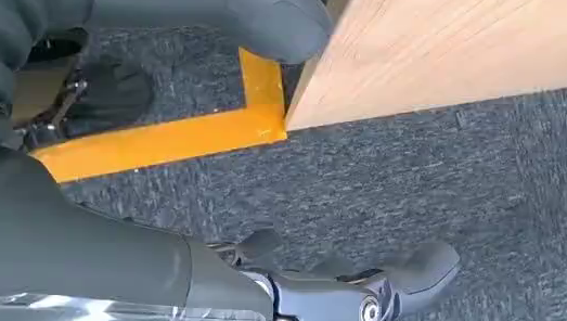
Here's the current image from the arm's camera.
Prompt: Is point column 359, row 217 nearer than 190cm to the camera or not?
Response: yep

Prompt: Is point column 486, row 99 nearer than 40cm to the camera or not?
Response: nope

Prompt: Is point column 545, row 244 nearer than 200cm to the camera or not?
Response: yep

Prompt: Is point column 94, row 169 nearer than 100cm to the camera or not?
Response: yep

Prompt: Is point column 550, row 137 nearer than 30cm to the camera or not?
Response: nope

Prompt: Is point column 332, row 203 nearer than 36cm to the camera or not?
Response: nope

